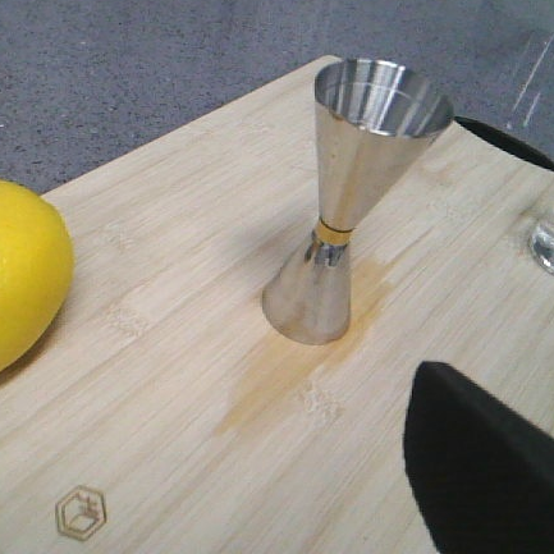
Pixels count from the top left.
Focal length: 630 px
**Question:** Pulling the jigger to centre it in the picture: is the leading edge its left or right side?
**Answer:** Left.

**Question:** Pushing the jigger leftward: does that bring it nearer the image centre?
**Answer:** Yes.

